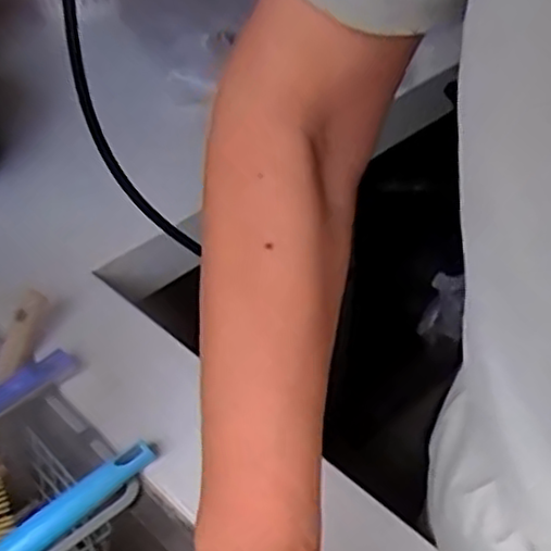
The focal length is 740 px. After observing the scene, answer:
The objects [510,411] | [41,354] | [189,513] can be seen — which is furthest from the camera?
[41,354]

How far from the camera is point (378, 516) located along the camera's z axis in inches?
16.68

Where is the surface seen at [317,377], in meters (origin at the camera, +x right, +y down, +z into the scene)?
(0.018, 0.043, 0.313)

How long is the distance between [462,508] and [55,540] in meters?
0.26

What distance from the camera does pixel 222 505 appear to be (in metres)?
0.30

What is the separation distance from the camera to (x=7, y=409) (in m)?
0.52

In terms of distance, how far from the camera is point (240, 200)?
0.33m

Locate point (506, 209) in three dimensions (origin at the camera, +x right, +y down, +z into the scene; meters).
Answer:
(0.070, -0.019, 0.237)

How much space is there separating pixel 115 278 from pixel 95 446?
7.70 inches

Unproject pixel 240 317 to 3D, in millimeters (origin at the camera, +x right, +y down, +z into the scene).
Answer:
(-16, 19, 329)

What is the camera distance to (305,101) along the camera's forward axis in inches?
12.19

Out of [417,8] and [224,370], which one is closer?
[417,8]

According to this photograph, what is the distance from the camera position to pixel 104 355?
563mm

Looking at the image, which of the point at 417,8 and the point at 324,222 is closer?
the point at 417,8

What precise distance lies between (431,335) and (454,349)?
4.5 cm

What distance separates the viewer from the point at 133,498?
0.47 m

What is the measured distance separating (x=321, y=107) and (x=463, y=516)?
0.21 metres

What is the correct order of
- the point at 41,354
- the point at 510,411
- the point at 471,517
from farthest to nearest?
the point at 41,354, the point at 471,517, the point at 510,411

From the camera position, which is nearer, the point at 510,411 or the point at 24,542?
the point at 510,411

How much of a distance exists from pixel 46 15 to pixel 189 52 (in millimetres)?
244

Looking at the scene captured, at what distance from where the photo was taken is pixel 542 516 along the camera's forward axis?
28.3 cm

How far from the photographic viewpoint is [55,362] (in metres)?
0.55

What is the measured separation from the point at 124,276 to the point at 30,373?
0.16 metres
